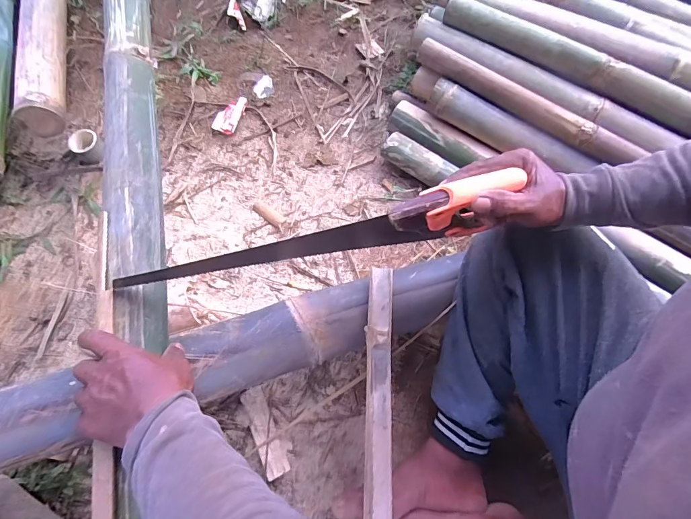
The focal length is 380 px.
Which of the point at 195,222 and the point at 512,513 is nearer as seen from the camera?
the point at 512,513

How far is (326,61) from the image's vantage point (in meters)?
0.922

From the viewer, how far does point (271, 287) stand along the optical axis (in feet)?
2.282

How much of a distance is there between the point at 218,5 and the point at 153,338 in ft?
3.038

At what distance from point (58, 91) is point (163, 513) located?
29.31 inches

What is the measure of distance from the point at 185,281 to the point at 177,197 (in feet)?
0.623

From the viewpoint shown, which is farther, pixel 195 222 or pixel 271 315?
pixel 195 222

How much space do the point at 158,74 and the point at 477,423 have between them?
3.200 ft

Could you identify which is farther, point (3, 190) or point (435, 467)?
point (3, 190)

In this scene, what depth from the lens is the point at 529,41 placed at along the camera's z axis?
2.247 ft

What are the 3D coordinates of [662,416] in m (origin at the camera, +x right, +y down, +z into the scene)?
(0.179, 0.089, 0.217)

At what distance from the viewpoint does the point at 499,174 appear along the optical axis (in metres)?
0.391

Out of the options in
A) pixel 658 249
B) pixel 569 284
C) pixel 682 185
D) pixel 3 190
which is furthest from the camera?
pixel 3 190

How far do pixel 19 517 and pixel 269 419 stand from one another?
345 mm

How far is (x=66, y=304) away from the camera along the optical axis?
701mm

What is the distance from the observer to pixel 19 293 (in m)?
0.710

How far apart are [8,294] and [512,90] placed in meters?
0.992

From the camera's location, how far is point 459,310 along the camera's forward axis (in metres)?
0.540

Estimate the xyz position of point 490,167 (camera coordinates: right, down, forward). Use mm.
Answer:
(148, -94, 393)

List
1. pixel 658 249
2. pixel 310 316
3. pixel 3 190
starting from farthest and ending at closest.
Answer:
pixel 3 190
pixel 658 249
pixel 310 316

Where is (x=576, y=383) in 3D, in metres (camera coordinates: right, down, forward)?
(0.255, 0.137, 0.424)

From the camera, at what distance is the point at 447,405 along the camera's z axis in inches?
21.20

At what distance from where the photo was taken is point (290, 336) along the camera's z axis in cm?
50.0
